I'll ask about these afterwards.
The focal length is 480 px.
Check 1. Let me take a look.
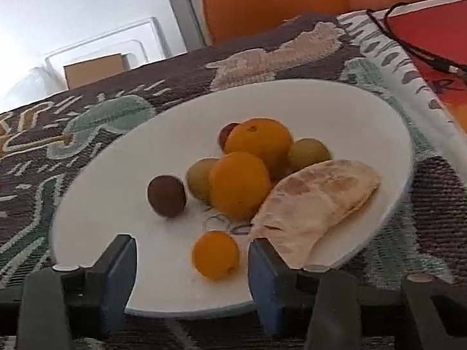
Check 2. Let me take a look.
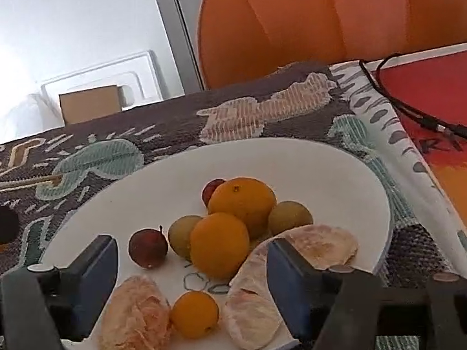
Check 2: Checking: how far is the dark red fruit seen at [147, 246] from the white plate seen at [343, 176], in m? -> about 0.127 meters
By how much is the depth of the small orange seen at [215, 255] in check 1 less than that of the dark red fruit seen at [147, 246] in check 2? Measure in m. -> 0.064 meters
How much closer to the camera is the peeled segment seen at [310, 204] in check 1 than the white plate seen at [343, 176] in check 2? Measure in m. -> 0.045 meters
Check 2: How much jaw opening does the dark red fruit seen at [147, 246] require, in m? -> about 0.025 meters
